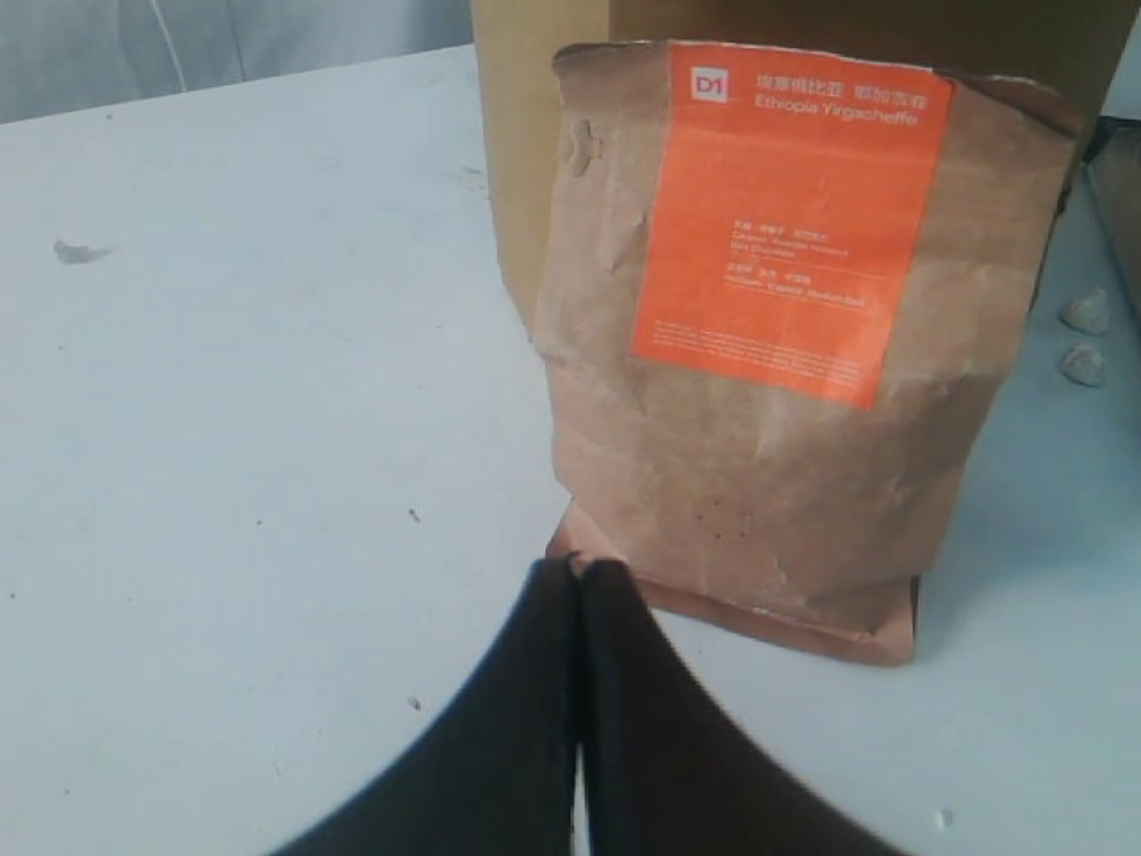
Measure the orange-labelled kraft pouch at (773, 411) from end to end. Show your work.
Actual size ≈ 18.1 cm
Edges: (744, 630), (822, 54)
Size in pixels = √((822 − 744)² + (630 − 54)²) = 581 px
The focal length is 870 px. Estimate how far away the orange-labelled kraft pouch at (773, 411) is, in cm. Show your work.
Depth = focal length × actual size ÷ size in pixels = 870 × 18.1 ÷ 581 = 27.1 cm
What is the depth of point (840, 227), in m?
0.24
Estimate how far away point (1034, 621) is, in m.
0.30
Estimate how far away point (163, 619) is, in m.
0.31
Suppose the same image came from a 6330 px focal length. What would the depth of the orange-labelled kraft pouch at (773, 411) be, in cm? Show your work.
Depth = focal length × actual size ÷ size in pixels = 6330 × 18.1 ÷ 581 = 197.2 cm
